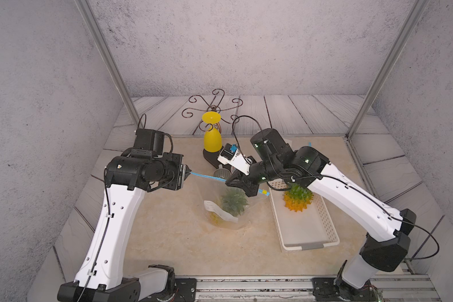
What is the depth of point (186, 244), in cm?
85.8
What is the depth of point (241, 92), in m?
1.074
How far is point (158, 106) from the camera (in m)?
1.123
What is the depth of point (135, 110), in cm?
112.7
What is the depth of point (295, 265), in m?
0.808
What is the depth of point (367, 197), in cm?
44.1
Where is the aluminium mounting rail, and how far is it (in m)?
(225, 290), 0.759 m
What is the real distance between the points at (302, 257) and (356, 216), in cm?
45.4
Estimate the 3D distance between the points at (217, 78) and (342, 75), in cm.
58.0
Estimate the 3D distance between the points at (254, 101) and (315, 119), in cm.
37.1
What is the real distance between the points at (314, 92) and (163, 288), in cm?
101.2
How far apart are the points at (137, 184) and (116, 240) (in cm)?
10.4
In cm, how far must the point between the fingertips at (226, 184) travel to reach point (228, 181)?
2.6
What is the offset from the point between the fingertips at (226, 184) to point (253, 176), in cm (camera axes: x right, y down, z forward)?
7.4, -3.3, -8.1
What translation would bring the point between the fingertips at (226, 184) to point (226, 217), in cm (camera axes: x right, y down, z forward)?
-0.4, 13.0, 10.6
